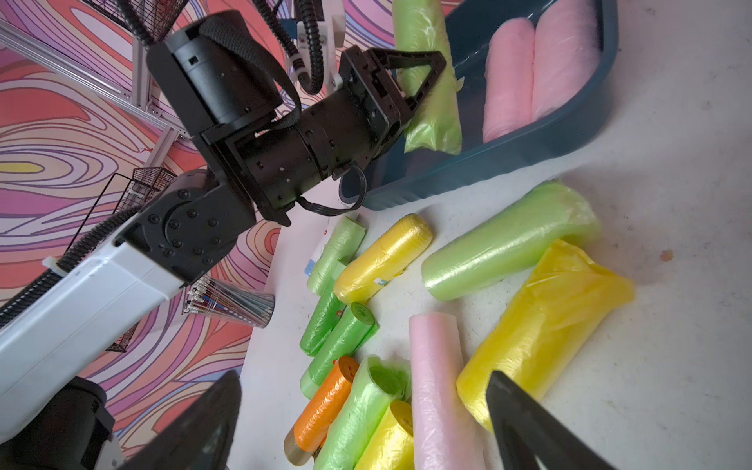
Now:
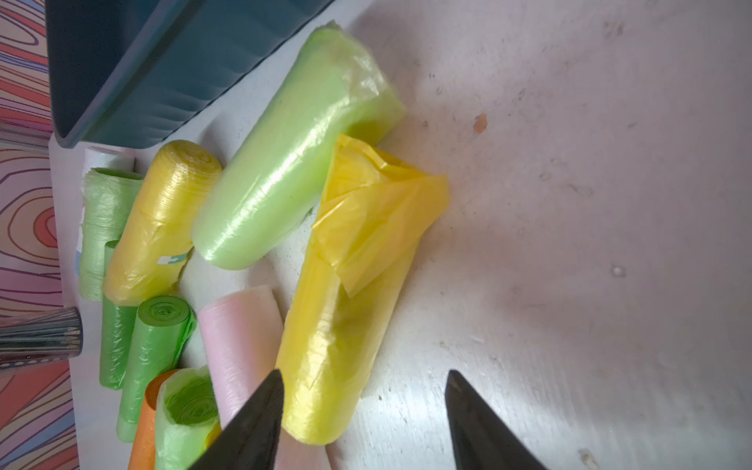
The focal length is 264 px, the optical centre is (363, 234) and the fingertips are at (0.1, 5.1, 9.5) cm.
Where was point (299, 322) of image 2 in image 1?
[502, 339]
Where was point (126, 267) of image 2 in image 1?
[355, 277]
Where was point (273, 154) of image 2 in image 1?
[505, 238]
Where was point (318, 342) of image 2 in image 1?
[516, 355]
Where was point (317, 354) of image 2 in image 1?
[513, 362]
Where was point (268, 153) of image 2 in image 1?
[500, 237]
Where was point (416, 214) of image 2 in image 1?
[607, 298]
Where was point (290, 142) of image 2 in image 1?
[518, 235]
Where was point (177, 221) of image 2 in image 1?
[397, 259]
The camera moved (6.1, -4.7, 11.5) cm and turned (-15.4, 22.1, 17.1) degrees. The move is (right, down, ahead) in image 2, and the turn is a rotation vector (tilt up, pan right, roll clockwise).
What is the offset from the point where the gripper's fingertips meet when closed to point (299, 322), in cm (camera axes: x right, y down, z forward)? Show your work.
Same point in image 1: (502, 339)
Lens distortion: small
With the camera's turn undone = (502, 339) rotated by (15.4, -22.1, -17.1) degrees = (397, 232)
Parallax in x = 397 - 299 = 98 px
Pixels from centre = 397 - 363 = 34 px
Depth = (focal length · move right - pixels from centre · move ahead) / parallax = (264 · 6.1 - 34 · 11.5) / 98 = (1610.4 - 391) / 98 = 1219.4 / 98 = 12.4 cm
Right of the camera ≈ -3.0 cm
Down from the camera ≈ 3.8 cm
From the fingertips = (right, down, depth) - fingertips = (-3.0, 3.8, 12.4) - (0.1, 5.1, 9.5) = (-3.1, -1.3, 2.9) cm
Between the fingers? no
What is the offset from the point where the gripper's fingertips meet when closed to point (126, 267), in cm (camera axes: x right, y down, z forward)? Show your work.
Same point in image 1: (355, 277)
Lens distortion: small
With the camera's turn undone = (355, 277) rotated by (15.4, -22.1, -17.1) degrees = (252, 223)
Parallax in x = 252 - 126 = 126 px
Pixels from centre = 252 - 363 = -111 px
Depth = (focal length · move right - pixels from centre · move ahead) / parallax = (264 · 6.1 - (-111) · 11.5) / 126 = (1610.4 - (-1276.5)) / 126 = 2886.9 / 126 = 22.9 cm
Right of the camera ≈ -20.5 cm
Down from the camera ≈ 2.7 cm
From the fingertips = (right, down, depth) - fingertips = (-20.5, 2.7, 22.9) - (0.1, 5.1, 9.5) = (-20.6, -2.4, 13.4) cm
Between the fingers? no
